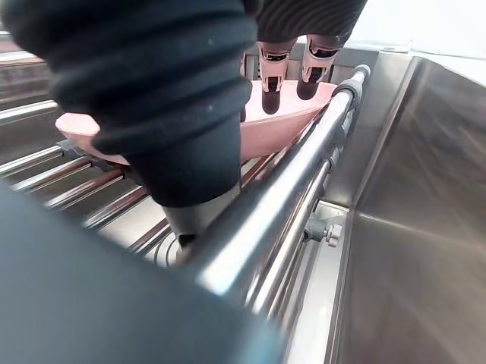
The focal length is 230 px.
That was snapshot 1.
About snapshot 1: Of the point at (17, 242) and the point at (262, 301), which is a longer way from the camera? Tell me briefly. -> Looks like the point at (262, 301).
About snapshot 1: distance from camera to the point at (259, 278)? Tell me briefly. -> It's 8.4 cm away.
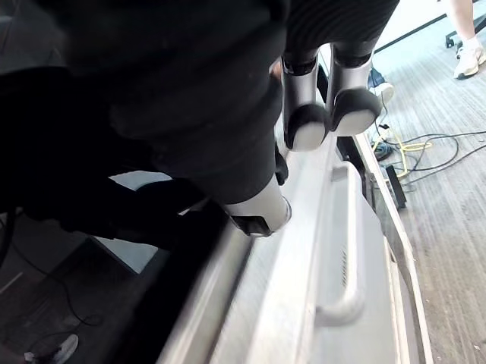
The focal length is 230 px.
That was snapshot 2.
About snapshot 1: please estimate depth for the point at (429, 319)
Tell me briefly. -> The camera is 15.9 cm from the point at (429, 319).
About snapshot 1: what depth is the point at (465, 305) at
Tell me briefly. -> 15.1 cm or so.
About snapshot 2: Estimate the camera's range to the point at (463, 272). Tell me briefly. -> The point at (463, 272) sits about 67.4 cm away.
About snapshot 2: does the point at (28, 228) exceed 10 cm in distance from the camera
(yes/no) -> yes
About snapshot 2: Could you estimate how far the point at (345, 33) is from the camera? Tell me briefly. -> It's about 6.2 cm away.
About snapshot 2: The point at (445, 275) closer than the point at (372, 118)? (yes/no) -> no
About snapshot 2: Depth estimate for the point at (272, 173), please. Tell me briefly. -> The camera is 8.2 cm from the point at (272, 173).
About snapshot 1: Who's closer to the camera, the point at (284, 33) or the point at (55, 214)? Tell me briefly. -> The point at (55, 214) is nearer.
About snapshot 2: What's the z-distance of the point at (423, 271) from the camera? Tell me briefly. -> That's 75.0 cm.
